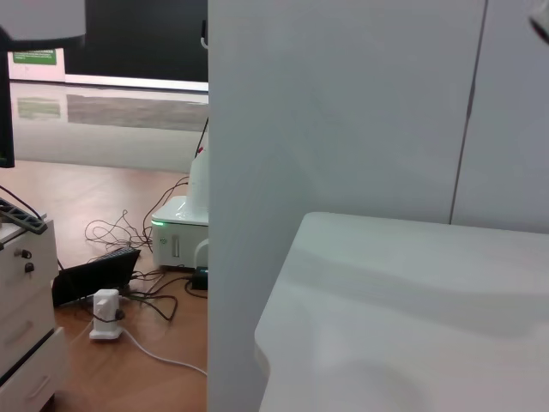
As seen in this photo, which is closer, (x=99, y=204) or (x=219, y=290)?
(x=219, y=290)

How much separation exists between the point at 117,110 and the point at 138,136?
0.535m

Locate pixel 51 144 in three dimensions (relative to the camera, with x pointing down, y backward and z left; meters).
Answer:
(-0.409, -3.393, 1.484)

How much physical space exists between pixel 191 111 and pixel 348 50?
134.25 inches

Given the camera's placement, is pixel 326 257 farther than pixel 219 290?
No

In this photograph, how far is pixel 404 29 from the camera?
708 mm

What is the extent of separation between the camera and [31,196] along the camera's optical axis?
2.626 metres

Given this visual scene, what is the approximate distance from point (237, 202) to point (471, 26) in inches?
16.44

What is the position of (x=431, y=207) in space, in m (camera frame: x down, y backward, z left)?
(-0.001, -0.773, -0.224)

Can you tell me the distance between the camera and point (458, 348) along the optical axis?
449 mm

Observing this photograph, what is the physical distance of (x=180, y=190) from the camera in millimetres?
2836

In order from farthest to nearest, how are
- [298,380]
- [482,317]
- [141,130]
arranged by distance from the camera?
1. [141,130]
2. [482,317]
3. [298,380]

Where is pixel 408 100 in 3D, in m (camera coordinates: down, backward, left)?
(-0.150, -0.734, -0.181)

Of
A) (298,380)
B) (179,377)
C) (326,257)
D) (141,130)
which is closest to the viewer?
(298,380)

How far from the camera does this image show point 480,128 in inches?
28.67

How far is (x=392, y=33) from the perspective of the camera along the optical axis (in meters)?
0.713

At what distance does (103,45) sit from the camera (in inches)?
149.03

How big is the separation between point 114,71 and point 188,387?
302.1 cm

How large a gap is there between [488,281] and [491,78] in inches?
11.39

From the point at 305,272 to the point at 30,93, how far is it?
4.346 m

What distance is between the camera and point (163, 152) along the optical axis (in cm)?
334.3

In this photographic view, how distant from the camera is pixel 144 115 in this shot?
3.887m
